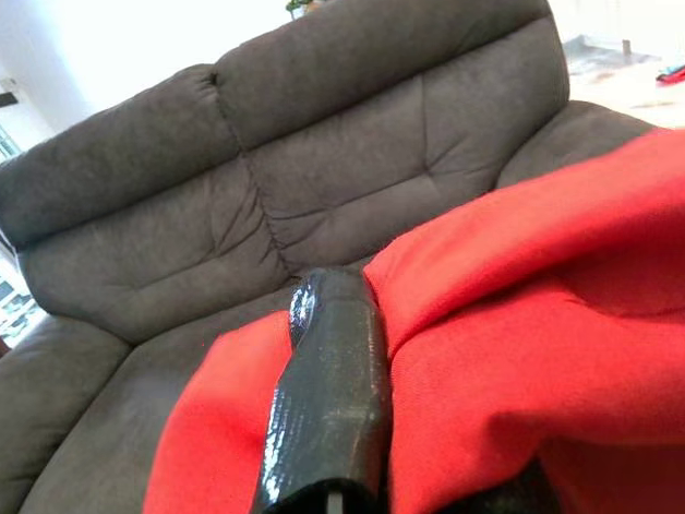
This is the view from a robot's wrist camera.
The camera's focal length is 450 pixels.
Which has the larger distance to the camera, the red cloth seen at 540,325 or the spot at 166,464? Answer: It would be the spot at 166,464.
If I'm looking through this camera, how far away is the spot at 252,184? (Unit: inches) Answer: Roughly 40.9 inches from the viewpoint.
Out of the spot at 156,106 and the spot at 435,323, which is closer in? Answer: It looks like the spot at 435,323 is nearer.
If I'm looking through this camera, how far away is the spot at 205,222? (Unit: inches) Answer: I'd estimate 41.4 inches.
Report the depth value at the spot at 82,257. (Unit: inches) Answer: The depth is 43.0 inches.
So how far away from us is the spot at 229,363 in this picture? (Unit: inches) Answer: Approximately 4.1 inches.
